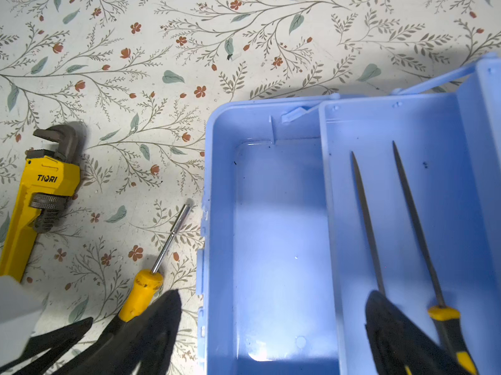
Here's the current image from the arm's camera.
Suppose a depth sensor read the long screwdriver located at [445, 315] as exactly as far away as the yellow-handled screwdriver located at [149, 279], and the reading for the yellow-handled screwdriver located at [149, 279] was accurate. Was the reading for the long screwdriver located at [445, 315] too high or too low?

too high

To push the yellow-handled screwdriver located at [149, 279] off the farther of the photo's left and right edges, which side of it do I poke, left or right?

left

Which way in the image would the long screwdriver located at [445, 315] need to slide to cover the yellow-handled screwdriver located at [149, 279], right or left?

left

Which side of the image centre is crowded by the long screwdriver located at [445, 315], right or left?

right

